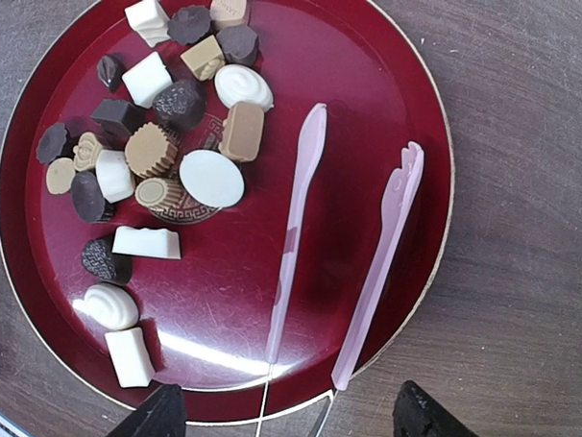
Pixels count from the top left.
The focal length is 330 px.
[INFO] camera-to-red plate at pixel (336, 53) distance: 18.5 cm.
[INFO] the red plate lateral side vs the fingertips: Right.
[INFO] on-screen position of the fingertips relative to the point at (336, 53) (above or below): Below.
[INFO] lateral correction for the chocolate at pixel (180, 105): Left.
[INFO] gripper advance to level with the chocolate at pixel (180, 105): 12.5 cm.
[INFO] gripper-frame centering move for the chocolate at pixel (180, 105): 6.1 cm to the left; 8.3 cm up.
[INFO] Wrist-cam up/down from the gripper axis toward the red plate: Up.
